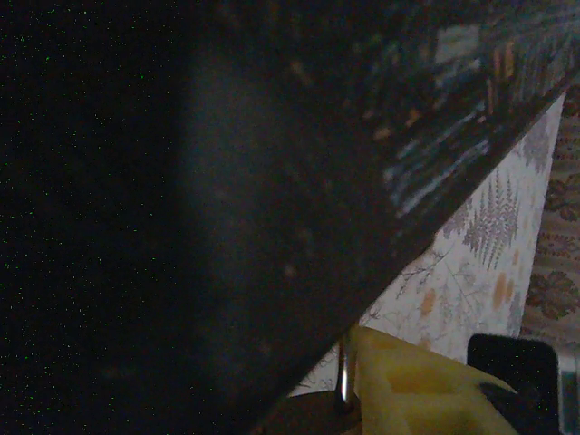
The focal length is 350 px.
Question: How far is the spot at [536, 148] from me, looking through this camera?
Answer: ~0.406 metres

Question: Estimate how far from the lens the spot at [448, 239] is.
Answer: ~0.259 metres

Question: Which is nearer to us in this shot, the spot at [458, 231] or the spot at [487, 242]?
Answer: the spot at [458, 231]

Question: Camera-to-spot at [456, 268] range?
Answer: ~0.278 metres

